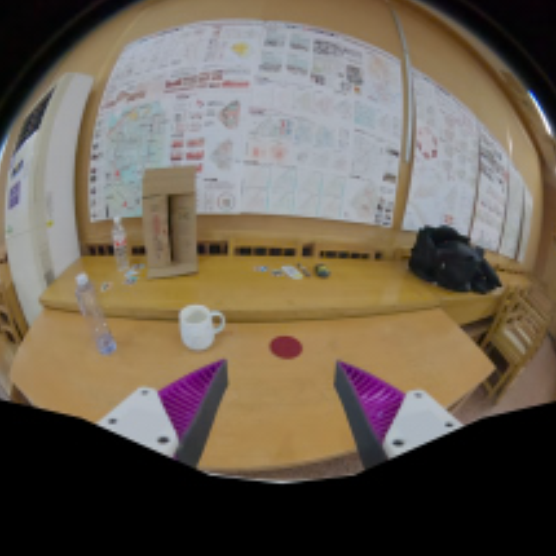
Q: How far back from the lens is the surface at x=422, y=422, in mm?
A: That's 65 millimeters.
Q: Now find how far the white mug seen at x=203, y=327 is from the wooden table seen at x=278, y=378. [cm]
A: Roughly 21.9 centimeters in a straight line.
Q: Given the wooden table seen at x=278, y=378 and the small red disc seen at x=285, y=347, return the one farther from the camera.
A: The small red disc lies farther out.
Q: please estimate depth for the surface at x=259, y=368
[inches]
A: 20.9 inches from the camera.
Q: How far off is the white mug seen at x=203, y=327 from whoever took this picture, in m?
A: Maybe 0.519 meters.
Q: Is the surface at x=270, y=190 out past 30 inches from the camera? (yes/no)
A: Yes
